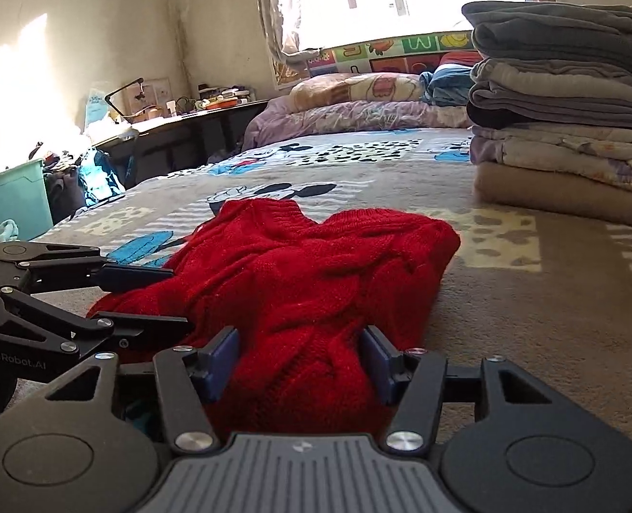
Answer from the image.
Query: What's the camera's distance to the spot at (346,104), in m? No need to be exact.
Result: Around 1.31 m
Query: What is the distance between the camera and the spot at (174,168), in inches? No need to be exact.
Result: Around 82 in
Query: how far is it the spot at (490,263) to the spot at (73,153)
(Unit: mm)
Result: Around 1593 mm
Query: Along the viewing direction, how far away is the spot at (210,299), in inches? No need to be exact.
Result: Around 7 in
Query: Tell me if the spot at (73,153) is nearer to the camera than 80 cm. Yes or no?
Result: No
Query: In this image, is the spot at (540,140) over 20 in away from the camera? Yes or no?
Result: No
